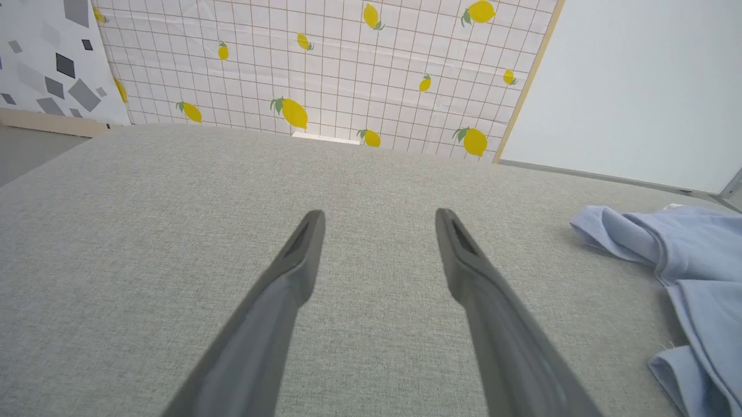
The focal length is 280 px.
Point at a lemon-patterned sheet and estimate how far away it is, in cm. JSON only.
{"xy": [325, 64], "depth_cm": 78.7}
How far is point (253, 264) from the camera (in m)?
0.205
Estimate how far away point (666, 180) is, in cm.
112.5
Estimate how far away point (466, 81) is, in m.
0.792
